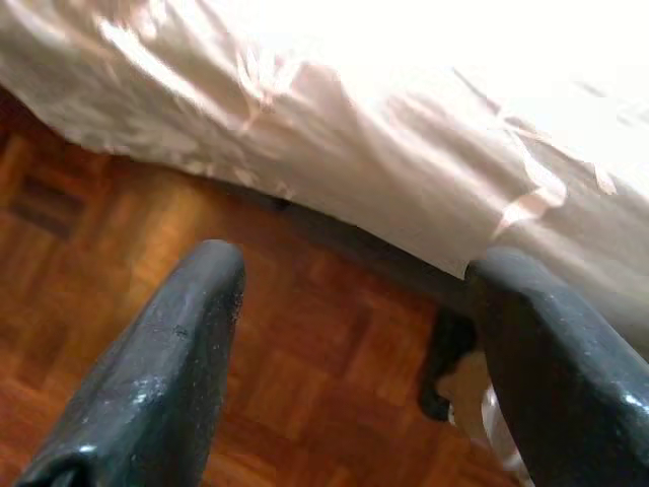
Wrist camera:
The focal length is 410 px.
Depth reading at pixel [69, 322]? Report lengths in mm.
723 mm
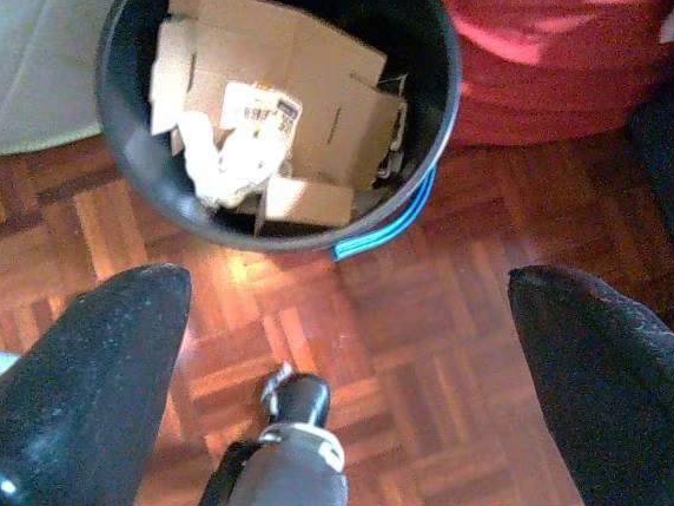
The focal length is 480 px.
Depth reading at pixel [290, 155]? Report lengths in mm.
520 mm
